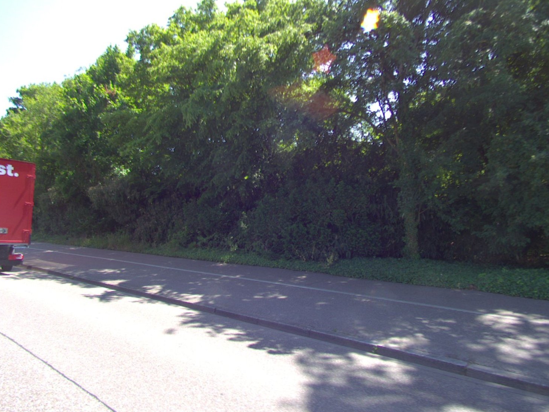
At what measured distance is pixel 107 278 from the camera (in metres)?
10.6

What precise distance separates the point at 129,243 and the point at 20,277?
22.5 ft

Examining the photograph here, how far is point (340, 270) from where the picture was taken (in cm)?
1027

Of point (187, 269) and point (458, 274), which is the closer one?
point (458, 274)

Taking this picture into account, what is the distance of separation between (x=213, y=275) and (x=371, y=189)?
5378 mm

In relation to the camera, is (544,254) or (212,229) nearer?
(544,254)

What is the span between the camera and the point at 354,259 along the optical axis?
36.3ft

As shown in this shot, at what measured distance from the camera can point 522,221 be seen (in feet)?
29.8

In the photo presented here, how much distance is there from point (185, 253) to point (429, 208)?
9.15 m

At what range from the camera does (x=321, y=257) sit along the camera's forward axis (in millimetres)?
10820

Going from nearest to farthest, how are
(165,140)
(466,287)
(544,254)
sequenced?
(466,287), (544,254), (165,140)

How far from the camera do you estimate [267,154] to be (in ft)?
48.6

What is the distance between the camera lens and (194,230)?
597 inches

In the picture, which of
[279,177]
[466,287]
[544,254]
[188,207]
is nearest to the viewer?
[466,287]

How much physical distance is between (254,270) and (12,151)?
38.9m

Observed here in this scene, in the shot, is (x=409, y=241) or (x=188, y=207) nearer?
(x=409, y=241)

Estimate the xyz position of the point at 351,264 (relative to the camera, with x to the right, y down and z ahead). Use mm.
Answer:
(2214, 1641, 10901)

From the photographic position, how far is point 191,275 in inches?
430

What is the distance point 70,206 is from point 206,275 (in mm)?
18054

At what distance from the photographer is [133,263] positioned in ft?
46.7

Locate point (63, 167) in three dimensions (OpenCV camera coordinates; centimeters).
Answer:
(-1343, -238, 2297)

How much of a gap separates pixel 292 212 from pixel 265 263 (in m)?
1.81

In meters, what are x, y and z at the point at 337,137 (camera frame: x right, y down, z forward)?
(2.25, -2.42, 13.69)
